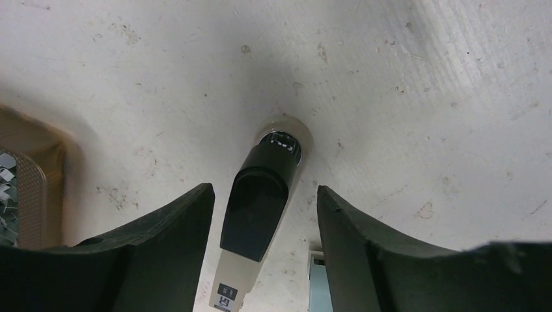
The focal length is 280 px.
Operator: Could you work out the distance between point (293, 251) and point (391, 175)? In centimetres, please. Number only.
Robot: 9.3
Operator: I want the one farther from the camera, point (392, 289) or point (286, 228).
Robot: point (286, 228)
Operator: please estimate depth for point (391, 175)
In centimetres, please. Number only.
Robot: 18.0
